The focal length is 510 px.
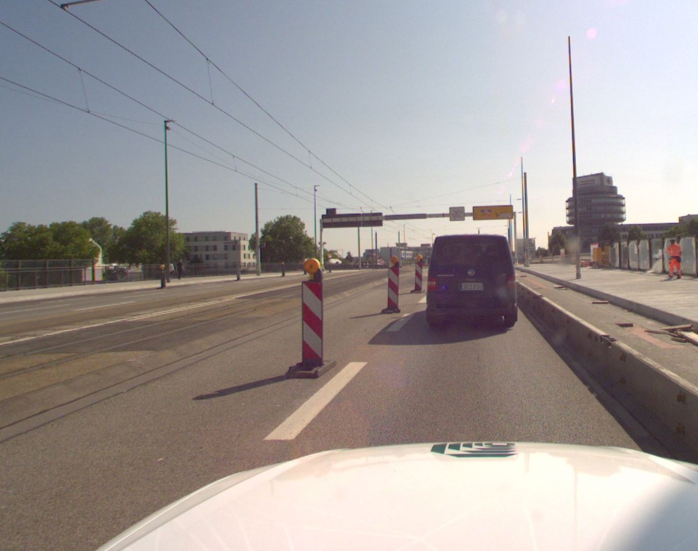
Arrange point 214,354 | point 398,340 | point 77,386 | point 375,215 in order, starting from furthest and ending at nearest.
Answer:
1. point 375,215
2. point 398,340
3. point 214,354
4. point 77,386

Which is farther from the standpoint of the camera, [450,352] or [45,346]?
[45,346]

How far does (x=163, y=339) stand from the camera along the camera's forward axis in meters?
9.54

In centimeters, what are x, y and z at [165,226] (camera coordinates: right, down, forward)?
(-1313, -373, 4281)

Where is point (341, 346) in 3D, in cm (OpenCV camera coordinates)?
(-3, 115, 886)

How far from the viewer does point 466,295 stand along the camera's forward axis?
31.7 ft

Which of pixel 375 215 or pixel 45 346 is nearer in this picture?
pixel 45 346

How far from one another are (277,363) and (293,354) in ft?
2.07

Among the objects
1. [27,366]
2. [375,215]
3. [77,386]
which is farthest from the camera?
[375,215]

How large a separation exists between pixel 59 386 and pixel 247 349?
3.03m

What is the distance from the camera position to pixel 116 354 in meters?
8.29

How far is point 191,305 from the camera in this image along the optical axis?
16.4m

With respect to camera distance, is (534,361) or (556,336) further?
(556,336)

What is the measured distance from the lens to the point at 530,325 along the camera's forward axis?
10.3 metres

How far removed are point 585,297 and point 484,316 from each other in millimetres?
9359

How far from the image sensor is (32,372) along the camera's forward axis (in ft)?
23.8

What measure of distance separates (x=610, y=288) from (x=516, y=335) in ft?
32.2

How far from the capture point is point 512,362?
22.9 ft

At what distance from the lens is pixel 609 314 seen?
11441 millimetres

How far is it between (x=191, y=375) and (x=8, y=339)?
16.7 ft

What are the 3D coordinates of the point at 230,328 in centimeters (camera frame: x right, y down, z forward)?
(-206, 96, 1044)

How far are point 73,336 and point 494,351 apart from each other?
756 cm

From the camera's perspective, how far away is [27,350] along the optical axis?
9.26 metres
